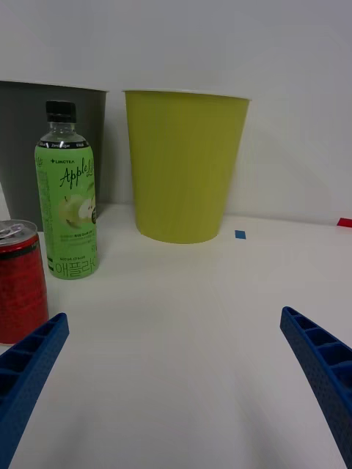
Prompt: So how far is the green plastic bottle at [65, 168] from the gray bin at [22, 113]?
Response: 6.7 inches

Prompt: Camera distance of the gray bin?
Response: 15.7 inches

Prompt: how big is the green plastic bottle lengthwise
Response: 8.0 inches

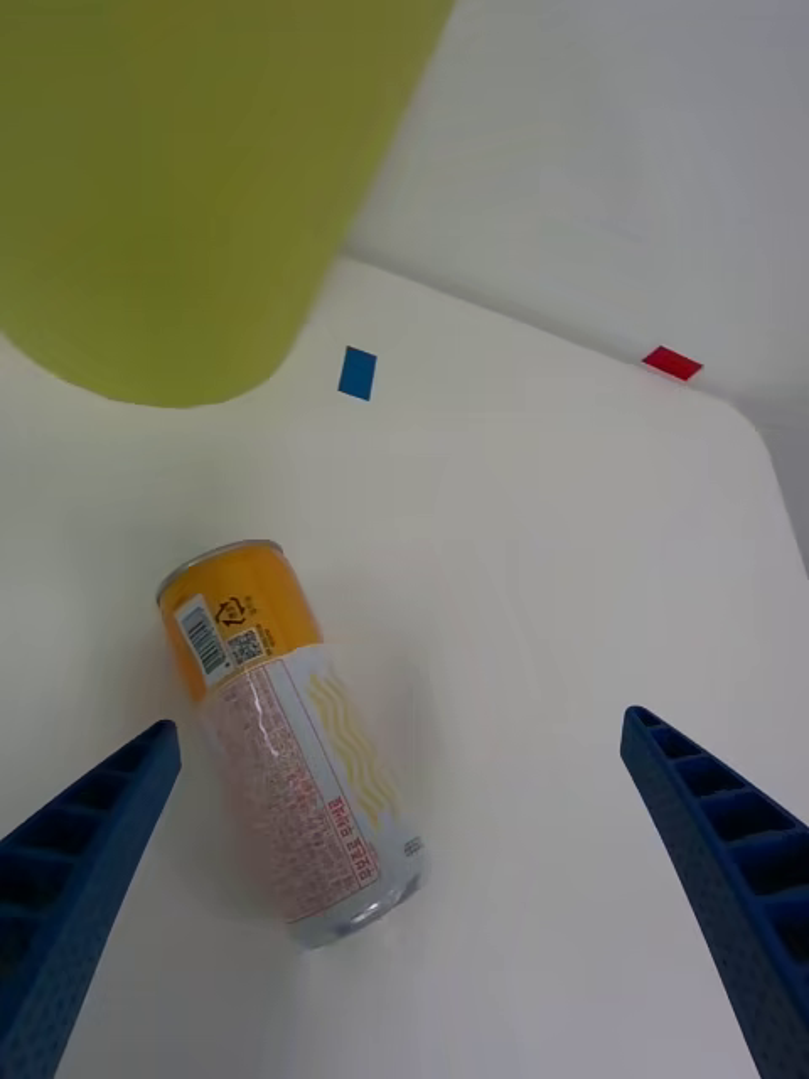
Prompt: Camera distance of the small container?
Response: 8.1 inches

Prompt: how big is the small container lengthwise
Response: 5.2 inches

